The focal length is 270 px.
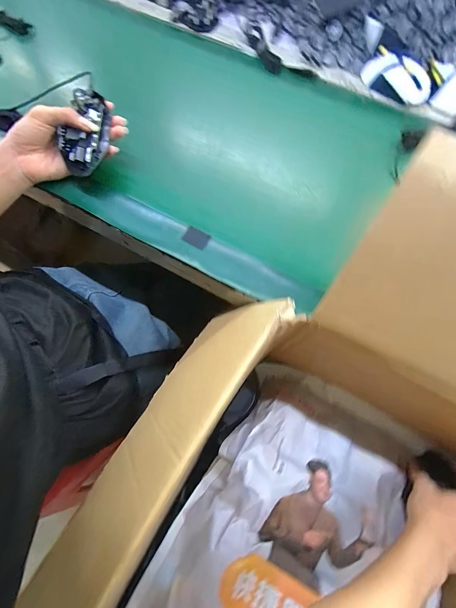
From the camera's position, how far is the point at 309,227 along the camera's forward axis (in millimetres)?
645

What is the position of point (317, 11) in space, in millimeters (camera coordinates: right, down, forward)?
(170, -557, 522)

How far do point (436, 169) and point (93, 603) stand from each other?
15.59 inches

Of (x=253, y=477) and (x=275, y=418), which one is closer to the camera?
(x=253, y=477)

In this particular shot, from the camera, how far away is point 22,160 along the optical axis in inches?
13.83

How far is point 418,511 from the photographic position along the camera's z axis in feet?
1.07

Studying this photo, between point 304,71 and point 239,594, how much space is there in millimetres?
837

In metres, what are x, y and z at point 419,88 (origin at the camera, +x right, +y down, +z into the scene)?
(0.329, -0.371, 0.470)

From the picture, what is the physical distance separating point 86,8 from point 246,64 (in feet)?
1.24

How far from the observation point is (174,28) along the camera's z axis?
53.7 cm

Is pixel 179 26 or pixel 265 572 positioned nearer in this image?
pixel 265 572

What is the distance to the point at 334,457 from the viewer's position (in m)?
0.43

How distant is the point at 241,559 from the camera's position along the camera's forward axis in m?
0.37

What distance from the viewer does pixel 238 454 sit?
16.16 inches

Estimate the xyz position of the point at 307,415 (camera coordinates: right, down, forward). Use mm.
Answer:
(132, 185, 453)

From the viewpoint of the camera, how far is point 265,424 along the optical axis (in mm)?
436

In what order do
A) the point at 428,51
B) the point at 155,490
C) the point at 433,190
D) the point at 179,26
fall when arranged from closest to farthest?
the point at 433,190 < the point at 155,490 < the point at 428,51 < the point at 179,26

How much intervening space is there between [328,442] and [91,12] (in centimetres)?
95.5

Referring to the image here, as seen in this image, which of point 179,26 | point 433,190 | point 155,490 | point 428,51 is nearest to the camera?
point 433,190

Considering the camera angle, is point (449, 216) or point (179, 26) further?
point (179, 26)

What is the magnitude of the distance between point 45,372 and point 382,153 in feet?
2.05

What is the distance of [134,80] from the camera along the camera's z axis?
633mm

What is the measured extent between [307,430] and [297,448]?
3.7cm
